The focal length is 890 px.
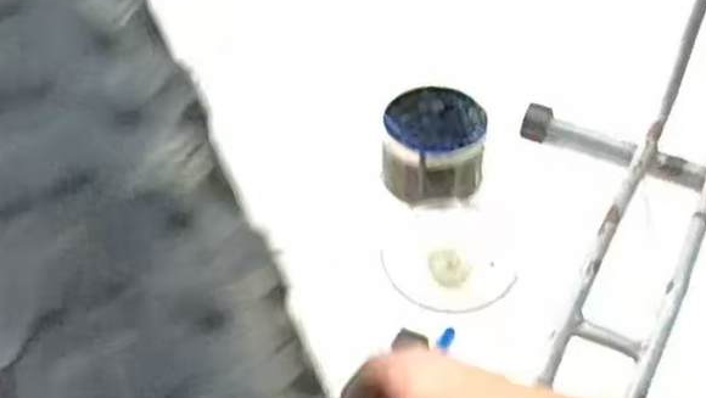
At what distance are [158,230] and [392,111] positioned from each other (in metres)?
0.992

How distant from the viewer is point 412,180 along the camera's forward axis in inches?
41.80

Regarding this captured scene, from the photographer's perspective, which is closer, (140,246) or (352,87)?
(140,246)

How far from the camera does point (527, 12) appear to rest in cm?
117.7

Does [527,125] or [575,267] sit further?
[527,125]

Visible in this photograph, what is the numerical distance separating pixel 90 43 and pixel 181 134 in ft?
0.072

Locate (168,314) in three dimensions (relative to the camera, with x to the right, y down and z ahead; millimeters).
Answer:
(-26, 16, 124)

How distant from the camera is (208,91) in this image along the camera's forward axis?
1.149 m

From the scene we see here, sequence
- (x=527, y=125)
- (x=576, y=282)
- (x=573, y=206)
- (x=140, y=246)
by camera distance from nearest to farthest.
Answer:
(x=140, y=246)
(x=576, y=282)
(x=573, y=206)
(x=527, y=125)

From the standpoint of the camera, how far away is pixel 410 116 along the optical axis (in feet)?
3.644

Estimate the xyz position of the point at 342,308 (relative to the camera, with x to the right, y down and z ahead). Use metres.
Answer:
(-0.011, 0.118, 0.958)

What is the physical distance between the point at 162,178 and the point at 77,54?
0.027 meters

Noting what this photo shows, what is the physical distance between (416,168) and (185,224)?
3.001ft

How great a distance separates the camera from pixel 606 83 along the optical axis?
1.128 m

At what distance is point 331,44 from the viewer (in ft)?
4.030

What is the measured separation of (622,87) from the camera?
1121 millimetres

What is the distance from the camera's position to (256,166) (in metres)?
1.137

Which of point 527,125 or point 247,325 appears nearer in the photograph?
point 247,325

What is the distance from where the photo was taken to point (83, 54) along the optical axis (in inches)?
5.62

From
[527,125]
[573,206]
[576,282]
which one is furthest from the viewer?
[527,125]

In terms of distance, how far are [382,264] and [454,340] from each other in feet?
0.399

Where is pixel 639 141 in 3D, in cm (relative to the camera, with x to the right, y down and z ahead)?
(34.8, -6.9, 109.7)

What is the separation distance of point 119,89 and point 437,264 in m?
0.888
